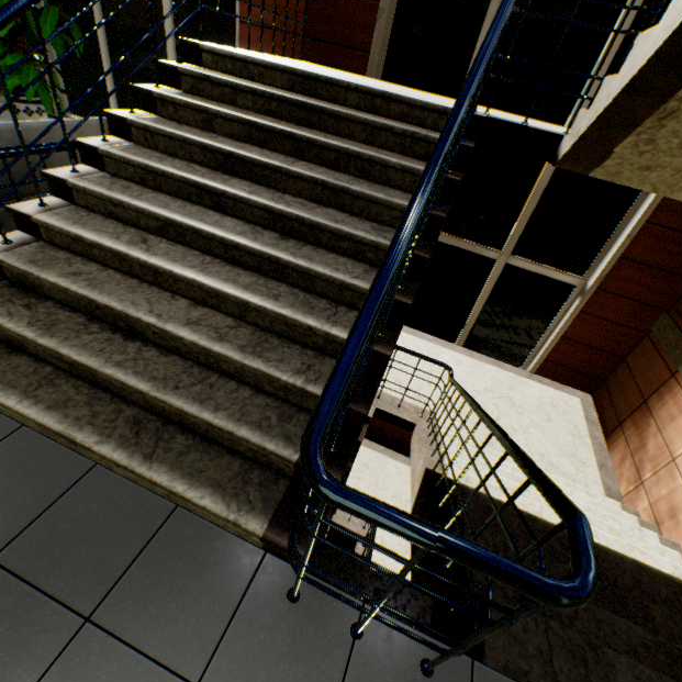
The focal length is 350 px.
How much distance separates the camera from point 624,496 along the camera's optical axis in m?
4.45

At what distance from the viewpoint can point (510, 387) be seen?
578 cm

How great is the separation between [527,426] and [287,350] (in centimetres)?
453

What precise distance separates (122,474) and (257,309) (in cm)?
111

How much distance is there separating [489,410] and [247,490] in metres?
4.45

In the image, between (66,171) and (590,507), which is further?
(590,507)

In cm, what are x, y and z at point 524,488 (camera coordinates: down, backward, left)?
(59, -142, -74)

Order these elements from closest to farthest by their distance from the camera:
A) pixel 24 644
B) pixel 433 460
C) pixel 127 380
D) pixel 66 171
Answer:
pixel 24 644
pixel 127 380
pixel 66 171
pixel 433 460

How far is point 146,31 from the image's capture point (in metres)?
5.55

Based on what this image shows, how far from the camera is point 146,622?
4.64 ft

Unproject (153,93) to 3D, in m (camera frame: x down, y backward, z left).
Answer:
(-1.95, -2.76, 1.48)

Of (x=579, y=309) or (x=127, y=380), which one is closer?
(x=127, y=380)

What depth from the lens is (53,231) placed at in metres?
2.33

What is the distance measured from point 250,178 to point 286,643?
2706 millimetres

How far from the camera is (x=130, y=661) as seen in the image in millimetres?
1321

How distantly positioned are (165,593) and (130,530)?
34cm

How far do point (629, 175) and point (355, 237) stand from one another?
198cm

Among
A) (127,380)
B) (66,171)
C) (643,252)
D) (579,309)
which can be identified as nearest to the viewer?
(127,380)

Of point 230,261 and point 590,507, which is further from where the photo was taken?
point 590,507

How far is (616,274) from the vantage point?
4.92 metres

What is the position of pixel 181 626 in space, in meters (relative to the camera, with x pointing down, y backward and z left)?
(1.14, -1.42, 0.64)

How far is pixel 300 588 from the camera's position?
160cm

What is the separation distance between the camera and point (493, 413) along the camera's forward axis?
5.23 metres
